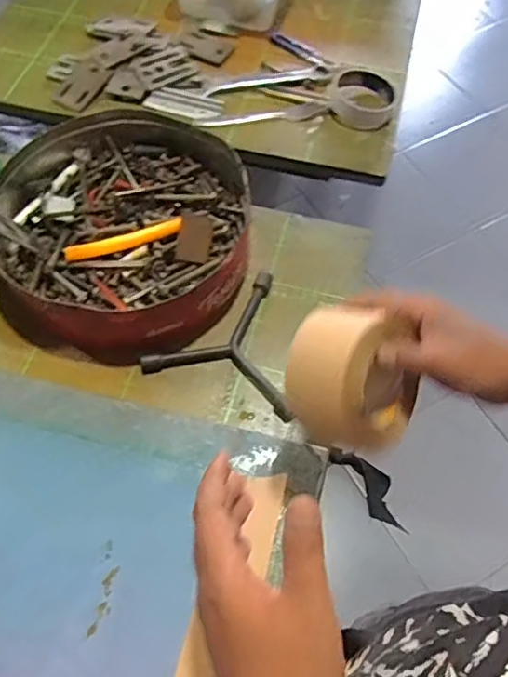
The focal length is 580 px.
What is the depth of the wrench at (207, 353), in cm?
58.1
